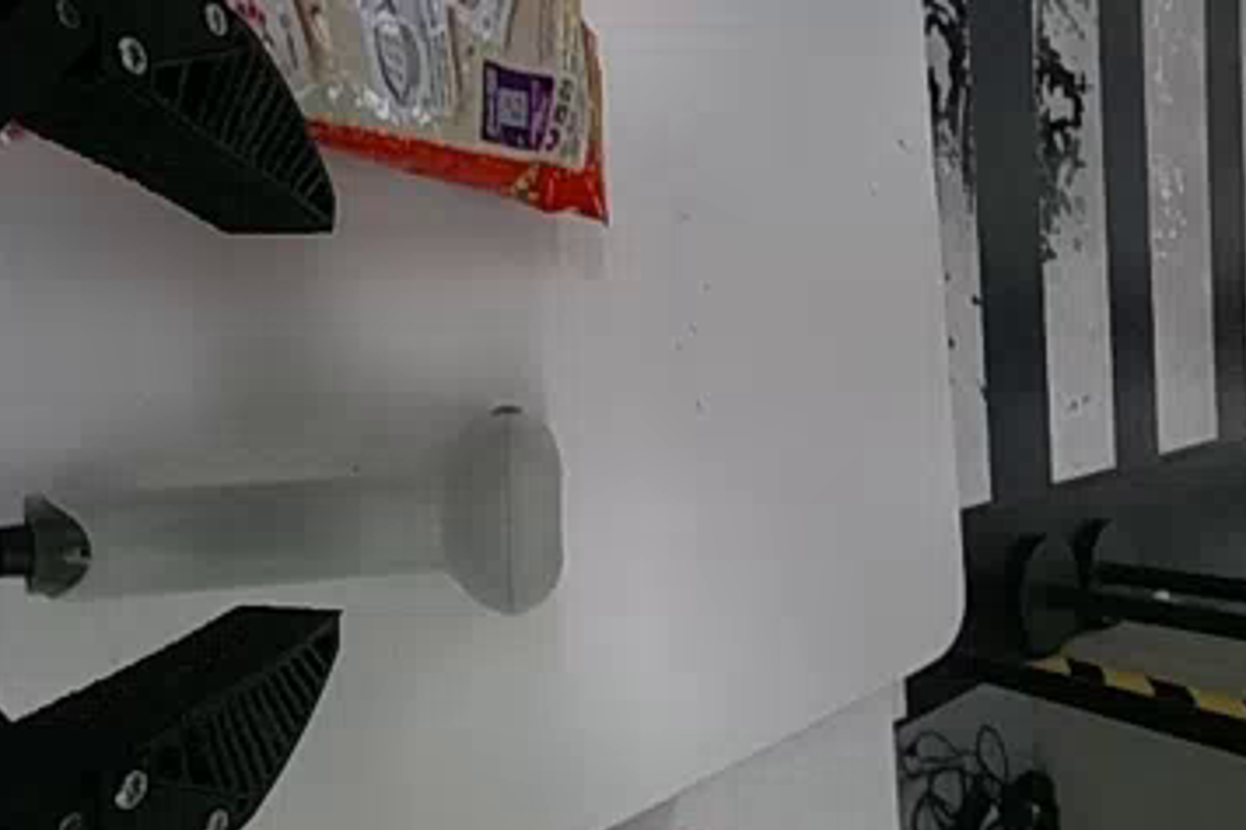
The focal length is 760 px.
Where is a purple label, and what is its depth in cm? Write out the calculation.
Position in the image: (519, 92)
Edge pixels: (508, 143), (521, 71)
Apparent size = √((521 - 508)² + (143 - 71)²) = 73 px
Physical size ≈ 2.5 cm
Distance from the camera = focal length × physical size / apparent size = 760 × 2.5 / 73 = 26.0 cm
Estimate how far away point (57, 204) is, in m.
0.220
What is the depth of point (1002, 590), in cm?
195.8
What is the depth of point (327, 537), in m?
0.264
